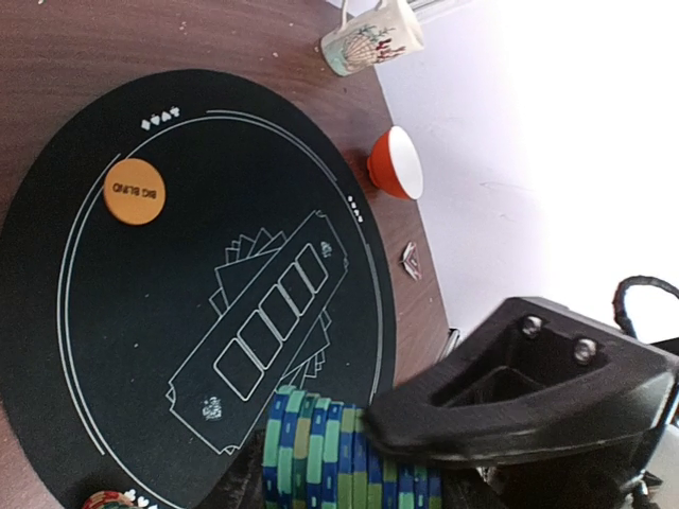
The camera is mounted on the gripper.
Guess how far point (389, 157) is from the lens. No need to be exact. Say it as you would aloud.
Answer: forty-eight centimetres
Guess how far point (166, 449) is from the lens. No need to be exact. Say it as you would aloud.
Answer: twenty centimetres
Guess how far point (450, 59) is from the lens. No need to be exact. Say it as you would aloud.
Answer: sixty-three centimetres
Guess how far point (572, 84) is from the lens. No need to be exact. Say it as you would aloud.
Answer: fifty-three centimetres
Guess how far point (39, 233) is from the lens. No need to be exact. Say it as you would aloud.
Answer: sixteen centimetres
Guess how far point (228, 372) is from the lens. No need to be exact. Say it as you would aloud.
Answer: twenty-seven centimetres
